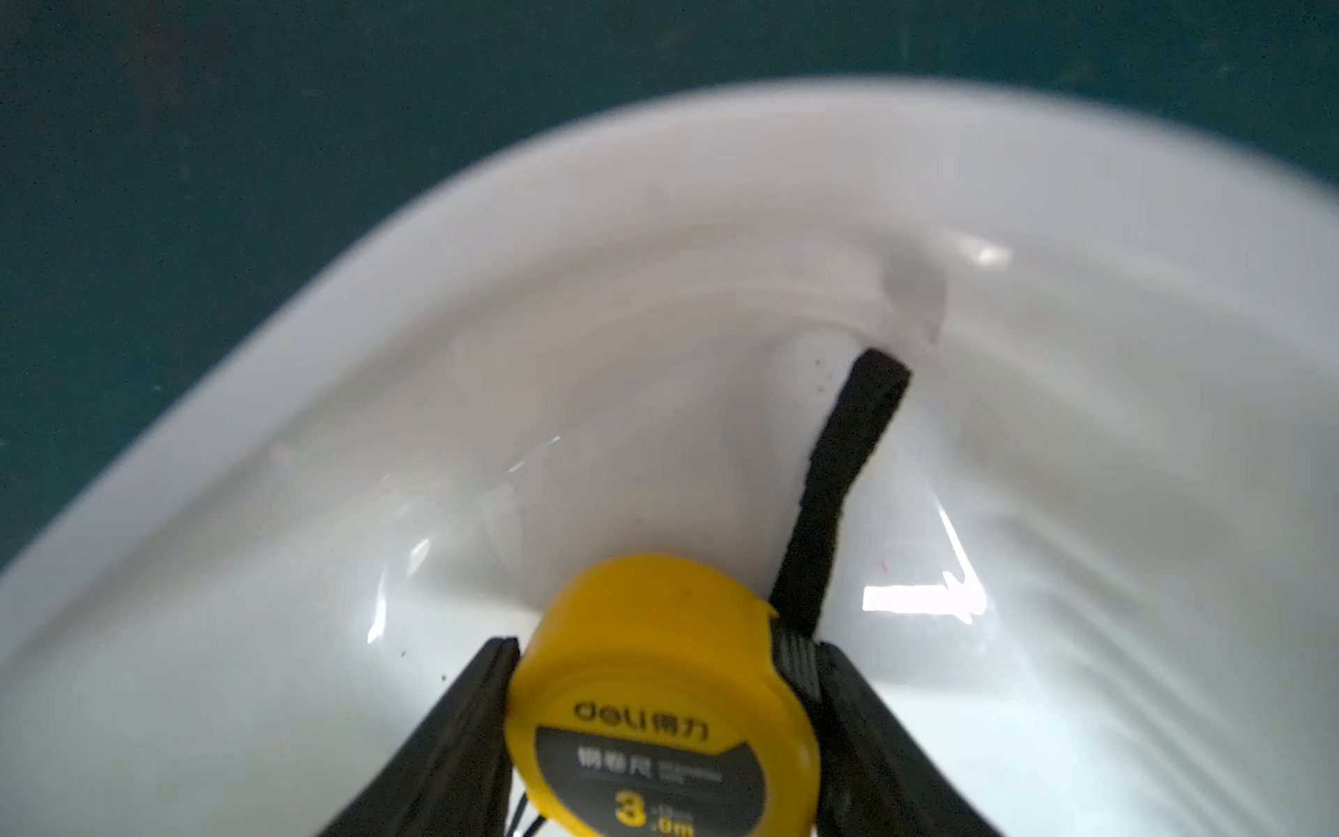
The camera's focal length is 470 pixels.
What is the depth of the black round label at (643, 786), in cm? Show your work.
Actual size ~ 3.7 cm
Edges: (544, 778), (765, 796)
Size in pixels = sqrt((765 - 544)**2 + (796 - 778)**2) = 222 px
Distance = focal length * actual size / size in pixels = 470 * 3.7 / 222 = 7.8 cm
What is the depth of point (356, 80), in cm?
8.7
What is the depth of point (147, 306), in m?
0.11
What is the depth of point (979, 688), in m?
0.09
